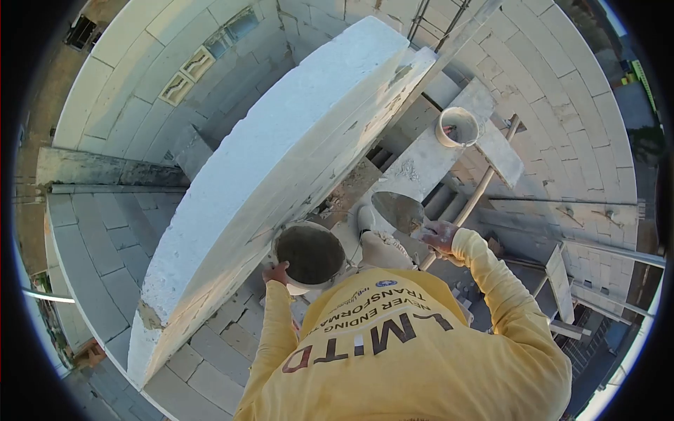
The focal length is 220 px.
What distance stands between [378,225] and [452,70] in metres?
1.452

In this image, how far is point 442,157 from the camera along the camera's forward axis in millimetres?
1280

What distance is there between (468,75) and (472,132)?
2.286 feet

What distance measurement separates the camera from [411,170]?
130.2cm

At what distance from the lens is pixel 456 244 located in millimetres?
388

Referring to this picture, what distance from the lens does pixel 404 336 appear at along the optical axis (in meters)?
0.200

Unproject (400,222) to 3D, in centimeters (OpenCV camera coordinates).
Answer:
(15.5, 4.8, 55.6)

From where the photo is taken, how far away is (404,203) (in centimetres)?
55.1

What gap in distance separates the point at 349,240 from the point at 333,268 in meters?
0.468

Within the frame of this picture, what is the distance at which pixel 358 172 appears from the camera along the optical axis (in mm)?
3126

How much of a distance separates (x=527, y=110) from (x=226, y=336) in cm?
254.4

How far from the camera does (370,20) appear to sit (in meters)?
0.221

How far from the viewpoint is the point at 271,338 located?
392 millimetres

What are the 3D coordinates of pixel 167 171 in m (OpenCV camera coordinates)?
(-1.454, -0.272, 1.339)

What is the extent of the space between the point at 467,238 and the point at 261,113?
0.415m

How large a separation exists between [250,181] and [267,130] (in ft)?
0.199

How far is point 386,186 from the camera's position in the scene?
4.317 ft

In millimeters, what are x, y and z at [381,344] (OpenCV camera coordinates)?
(44, 160, 206)
